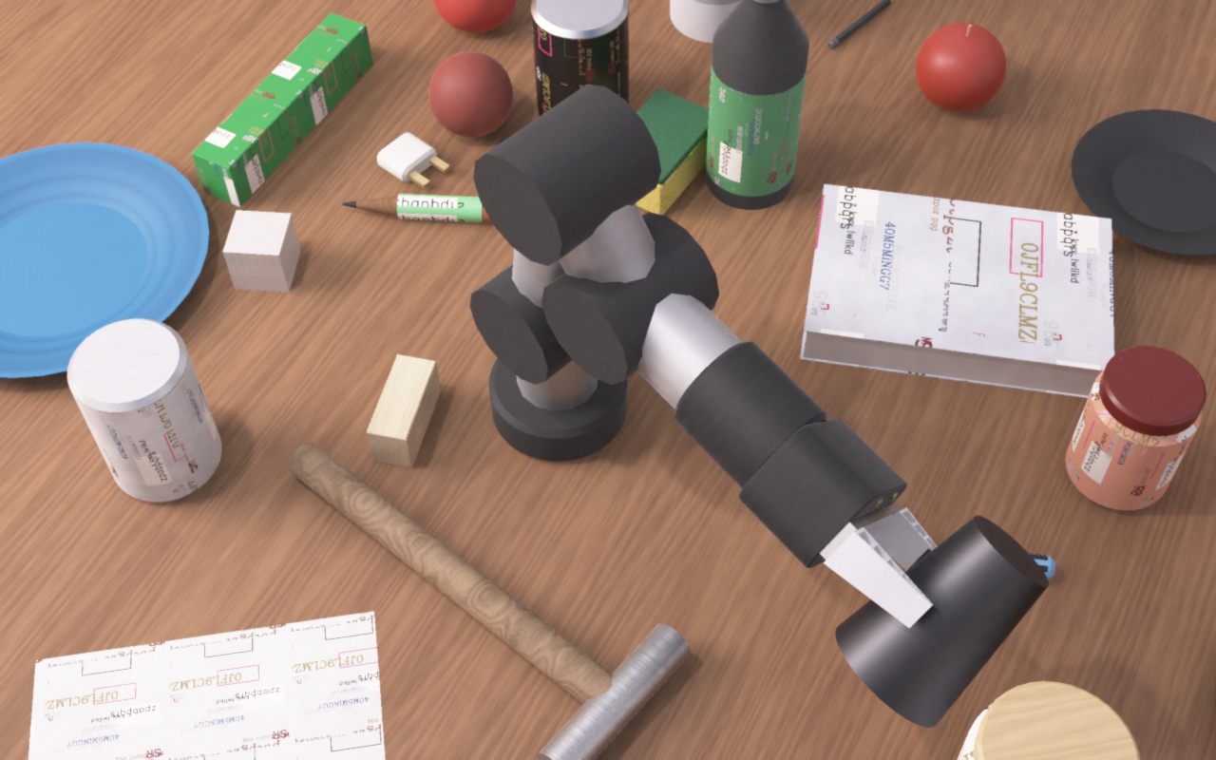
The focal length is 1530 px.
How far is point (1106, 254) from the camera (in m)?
1.096
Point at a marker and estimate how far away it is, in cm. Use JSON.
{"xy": [427, 207], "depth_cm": 115.5}
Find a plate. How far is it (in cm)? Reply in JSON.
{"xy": [1151, 178], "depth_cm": 118.1}
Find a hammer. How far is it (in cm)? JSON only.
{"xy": [506, 615], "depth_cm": 93.5}
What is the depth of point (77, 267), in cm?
113.9
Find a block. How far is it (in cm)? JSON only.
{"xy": [404, 410], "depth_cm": 101.8}
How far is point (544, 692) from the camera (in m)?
0.931
